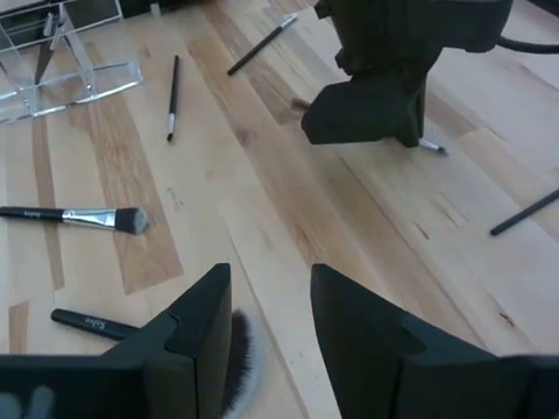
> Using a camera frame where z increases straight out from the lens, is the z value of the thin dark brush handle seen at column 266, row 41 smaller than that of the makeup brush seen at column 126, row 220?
No
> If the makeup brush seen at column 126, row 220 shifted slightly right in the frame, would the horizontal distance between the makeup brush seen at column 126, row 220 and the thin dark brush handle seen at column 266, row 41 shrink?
Yes
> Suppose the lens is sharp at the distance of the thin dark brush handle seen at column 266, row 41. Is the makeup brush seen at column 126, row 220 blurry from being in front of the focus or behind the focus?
In front of the focus
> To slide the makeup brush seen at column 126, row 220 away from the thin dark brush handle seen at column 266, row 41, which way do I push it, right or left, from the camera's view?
Left
